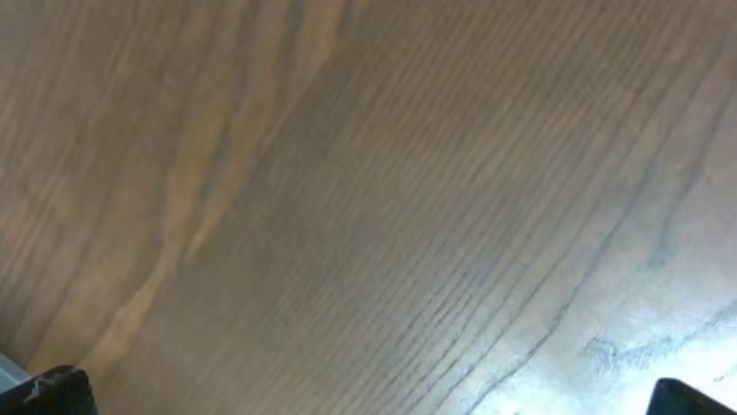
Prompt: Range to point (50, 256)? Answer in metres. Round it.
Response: From where the picture was taken, point (50, 256) is about 0.32 metres away.

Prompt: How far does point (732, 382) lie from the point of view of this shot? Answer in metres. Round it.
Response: Along the camera's viewing axis, point (732, 382) is 0.27 metres out.

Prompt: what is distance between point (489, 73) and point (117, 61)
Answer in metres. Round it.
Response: Point (117, 61) lies at a distance from point (489, 73) of about 0.18 metres.

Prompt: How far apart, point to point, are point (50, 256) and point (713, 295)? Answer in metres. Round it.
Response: A straight line from point (50, 256) to point (713, 295) would be 0.34 metres long.

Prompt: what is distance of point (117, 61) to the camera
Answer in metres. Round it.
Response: The depth of point (117, 61) is 0.29 metres.

